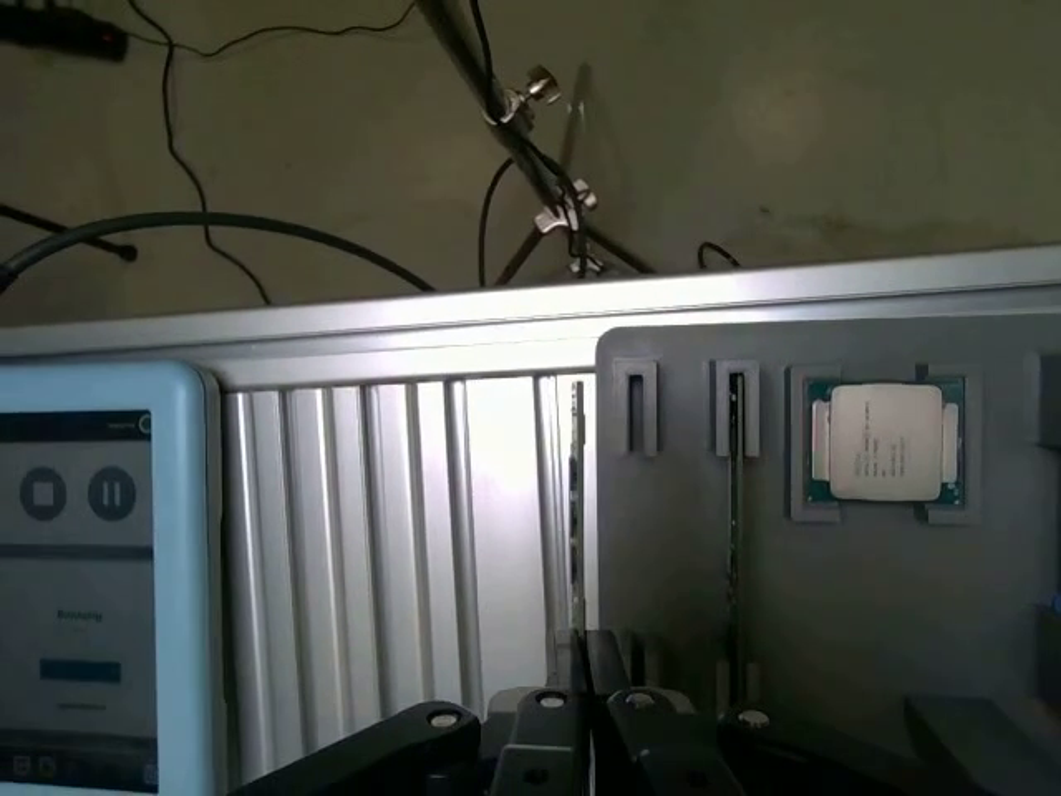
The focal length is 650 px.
| the tablet depth (cm) | 28.5 |
| the processor chip - width (cm) | 3.9 |
| the tablet at pixel (92, 581) → the grey parts holder at pixel (829, 581) length (cm) | 31.3 |
